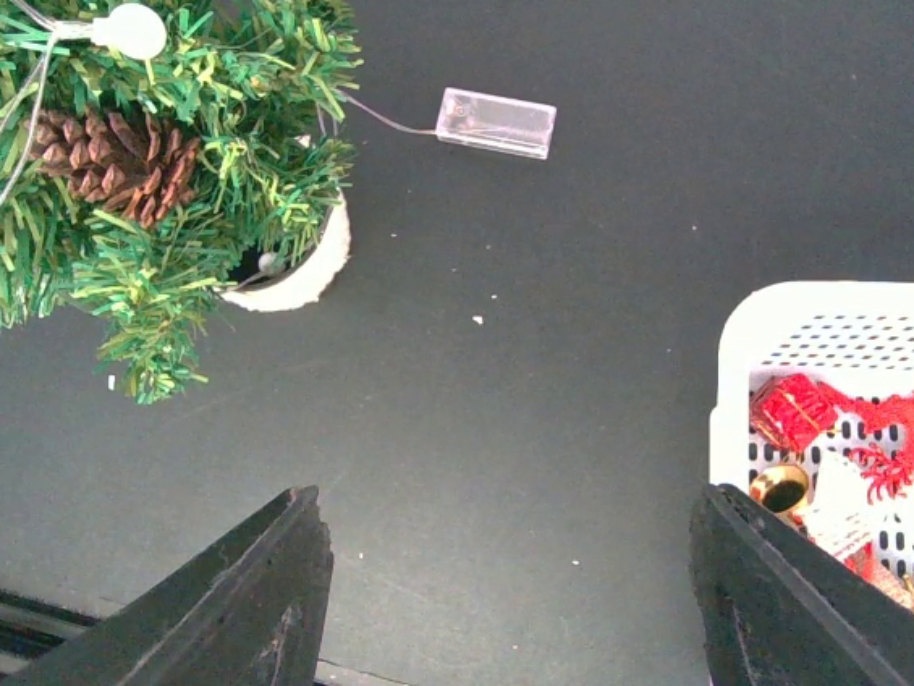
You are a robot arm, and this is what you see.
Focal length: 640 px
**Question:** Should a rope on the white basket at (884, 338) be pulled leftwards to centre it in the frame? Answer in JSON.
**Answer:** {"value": "yes"}

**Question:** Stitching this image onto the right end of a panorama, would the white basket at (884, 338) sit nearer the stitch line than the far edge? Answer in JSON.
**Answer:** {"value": "no"}

